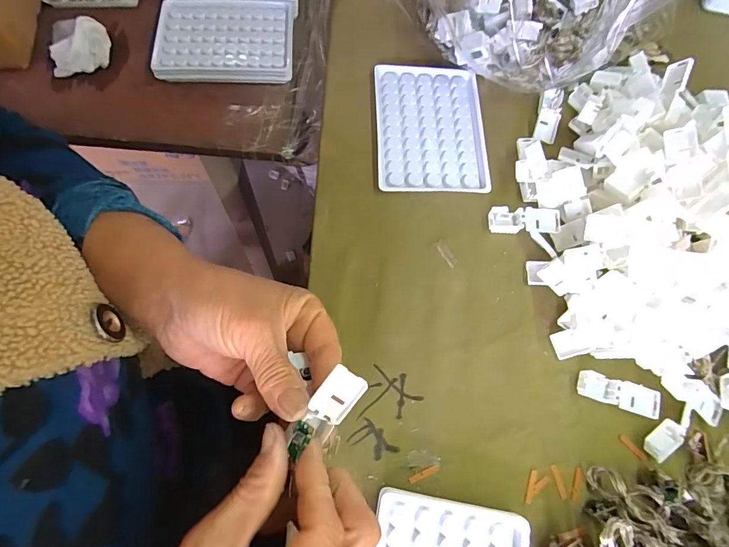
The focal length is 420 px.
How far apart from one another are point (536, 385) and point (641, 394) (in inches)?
2.93

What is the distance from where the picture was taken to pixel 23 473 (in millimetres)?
204

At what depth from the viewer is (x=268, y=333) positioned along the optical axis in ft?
0.75

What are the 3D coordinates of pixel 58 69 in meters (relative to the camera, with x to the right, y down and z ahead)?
(-0.283, -0.189, 0.392)

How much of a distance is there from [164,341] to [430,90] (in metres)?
0.30

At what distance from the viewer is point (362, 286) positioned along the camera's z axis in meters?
0.32

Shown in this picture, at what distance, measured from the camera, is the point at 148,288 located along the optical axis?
0.809 feet

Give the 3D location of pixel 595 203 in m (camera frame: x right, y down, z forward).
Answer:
(0.186, -0.057, 0.333)

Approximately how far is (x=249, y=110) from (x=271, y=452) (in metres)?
0.33

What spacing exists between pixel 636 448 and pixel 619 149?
22.0cm

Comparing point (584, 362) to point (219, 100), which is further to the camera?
point (219, 100)

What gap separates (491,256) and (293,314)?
0.17 metres

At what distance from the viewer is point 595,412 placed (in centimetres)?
30.1

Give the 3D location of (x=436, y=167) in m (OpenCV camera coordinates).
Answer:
(0.062, -0.090, 0.354)

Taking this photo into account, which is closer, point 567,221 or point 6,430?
point 6,430

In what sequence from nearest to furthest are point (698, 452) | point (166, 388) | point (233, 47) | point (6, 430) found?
point (6, 430) → point (698, 452) → point (166, 388) → point (233, 47)

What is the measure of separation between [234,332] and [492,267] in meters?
0.20

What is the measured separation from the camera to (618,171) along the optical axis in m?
0.32

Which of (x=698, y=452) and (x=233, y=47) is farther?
(x=233, y=47)

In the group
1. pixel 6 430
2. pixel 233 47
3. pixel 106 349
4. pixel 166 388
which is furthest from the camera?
pixel 233 47

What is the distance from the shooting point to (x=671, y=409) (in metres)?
0.30

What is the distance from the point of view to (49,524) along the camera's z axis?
0.21m

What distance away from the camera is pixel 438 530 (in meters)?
0.26
